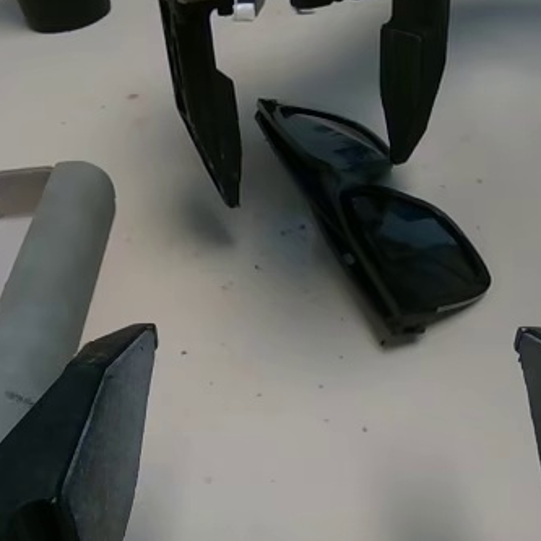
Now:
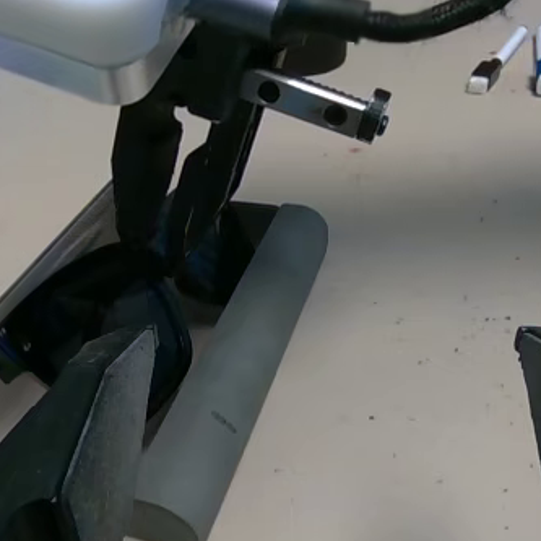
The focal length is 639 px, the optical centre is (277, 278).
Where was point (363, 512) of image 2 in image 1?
[188, 452]
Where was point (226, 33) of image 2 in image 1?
moved
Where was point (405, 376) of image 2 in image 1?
[211, 309]
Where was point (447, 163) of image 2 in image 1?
hidden
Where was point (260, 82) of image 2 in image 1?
moved
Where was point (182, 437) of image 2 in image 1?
out of view
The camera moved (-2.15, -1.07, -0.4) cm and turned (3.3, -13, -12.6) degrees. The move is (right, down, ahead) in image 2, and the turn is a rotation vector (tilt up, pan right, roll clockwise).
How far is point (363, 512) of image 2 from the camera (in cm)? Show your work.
Match in image 1: (188, 452)
Lens distortion: small
With the camera's turn undone = (188, 452) rotated by (-3.3, 13, 12.6) degrees = (292, 482)
Shift in x = 292 - 363 = -71 px
Pixels from centre = 292 - 277 = 15 px
Depth = (focal length × move right - pixels from centre × move ahead) / shift = (639 × (-2.15) - 15 × (-0.4)) / (-71) = (-1373.85 - (-6)) / (-71) = -1367.85 / (-71) = 19.3 cm
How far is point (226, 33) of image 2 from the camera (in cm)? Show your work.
Match in image 1: it moved, so can't triangulate
Depth ≈ 16.2 cm
